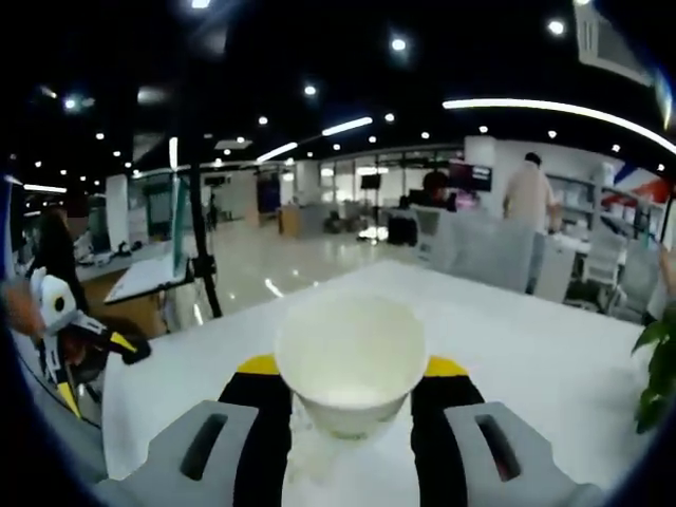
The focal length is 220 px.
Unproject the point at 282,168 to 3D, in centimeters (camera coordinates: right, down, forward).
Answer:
(-180.8, -240.7, 557.4)

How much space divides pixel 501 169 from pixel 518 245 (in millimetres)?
4264

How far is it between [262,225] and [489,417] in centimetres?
654.2

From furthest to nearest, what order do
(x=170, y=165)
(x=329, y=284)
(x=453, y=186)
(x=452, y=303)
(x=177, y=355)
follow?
(x=170, y=165) → (x=453, y=186) → (x=329, y=284) → (x=452, y=303) → (x=177, y=355)

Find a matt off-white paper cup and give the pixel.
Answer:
(351,360)

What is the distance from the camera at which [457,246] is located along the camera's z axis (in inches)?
33.87

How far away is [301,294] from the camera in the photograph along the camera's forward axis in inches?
28.79

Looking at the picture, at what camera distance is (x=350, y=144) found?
18.209 feet

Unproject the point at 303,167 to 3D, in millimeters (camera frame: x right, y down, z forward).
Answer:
(-1232, -2436, 5670)

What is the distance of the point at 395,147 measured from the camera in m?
5.402

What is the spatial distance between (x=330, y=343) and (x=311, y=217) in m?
5.390

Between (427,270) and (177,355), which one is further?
(427,270)

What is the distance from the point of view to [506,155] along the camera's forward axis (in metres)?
3.455

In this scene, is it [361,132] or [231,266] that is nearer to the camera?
[231,266]

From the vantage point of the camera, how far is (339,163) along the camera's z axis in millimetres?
5681

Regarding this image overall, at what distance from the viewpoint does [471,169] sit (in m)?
2.278

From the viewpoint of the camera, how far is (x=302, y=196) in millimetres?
5836

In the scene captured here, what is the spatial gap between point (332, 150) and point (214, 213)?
3792mm
